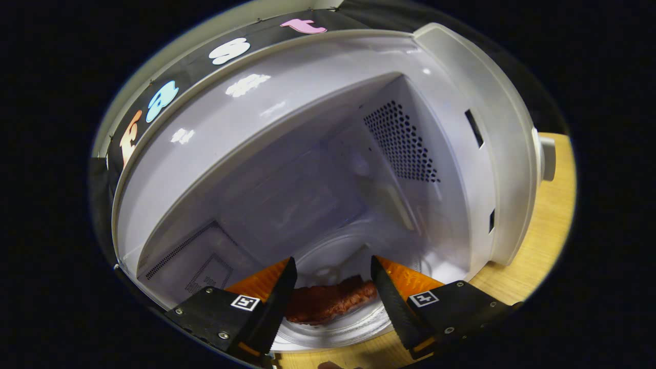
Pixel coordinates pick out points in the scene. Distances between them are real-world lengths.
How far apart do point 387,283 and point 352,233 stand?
0.161 m

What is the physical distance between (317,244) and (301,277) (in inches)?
3.06

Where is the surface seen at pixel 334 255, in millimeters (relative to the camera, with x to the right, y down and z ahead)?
(8, 116, 230)

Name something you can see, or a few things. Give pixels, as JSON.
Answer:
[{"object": "white microwave", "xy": [505, 154]}, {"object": "glass turntable", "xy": [359, 328]}]

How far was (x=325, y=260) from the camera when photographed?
0.750ft

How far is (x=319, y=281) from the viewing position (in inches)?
7.60

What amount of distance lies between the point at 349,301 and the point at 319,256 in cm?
12.8

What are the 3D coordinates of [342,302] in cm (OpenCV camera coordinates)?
(1.3, 12.7, 12.4)

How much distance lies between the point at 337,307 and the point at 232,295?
11.1cm

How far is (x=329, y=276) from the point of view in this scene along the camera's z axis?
192 millimetres

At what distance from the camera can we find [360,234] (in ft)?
0.787

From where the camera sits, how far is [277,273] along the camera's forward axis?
0.100 m

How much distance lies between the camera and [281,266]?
0.111 metres

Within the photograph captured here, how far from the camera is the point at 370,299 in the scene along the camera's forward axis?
0.394 feet

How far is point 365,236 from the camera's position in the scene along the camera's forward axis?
0.232 metres
